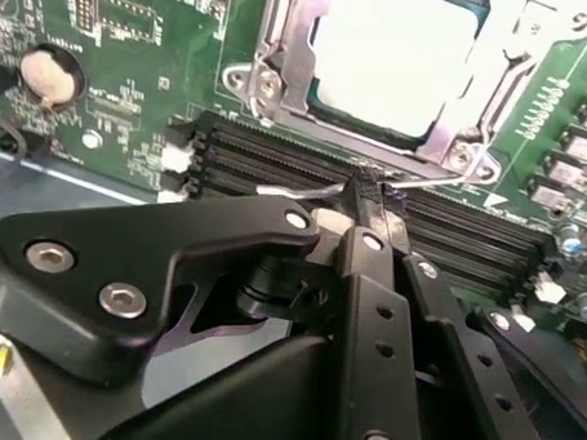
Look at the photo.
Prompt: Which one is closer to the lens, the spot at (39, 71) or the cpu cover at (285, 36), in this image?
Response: The cpu cover at (285, 36)

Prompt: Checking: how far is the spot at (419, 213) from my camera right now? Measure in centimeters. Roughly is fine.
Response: About 20 centimeters

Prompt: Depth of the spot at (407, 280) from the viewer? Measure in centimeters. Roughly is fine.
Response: About 12 centimeters

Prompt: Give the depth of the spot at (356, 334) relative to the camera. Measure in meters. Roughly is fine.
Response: About 0.08 meters

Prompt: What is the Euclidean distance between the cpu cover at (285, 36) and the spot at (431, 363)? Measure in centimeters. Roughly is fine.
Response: About 11 centimeters

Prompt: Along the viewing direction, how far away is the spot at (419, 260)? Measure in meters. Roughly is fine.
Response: About 0.13 meters

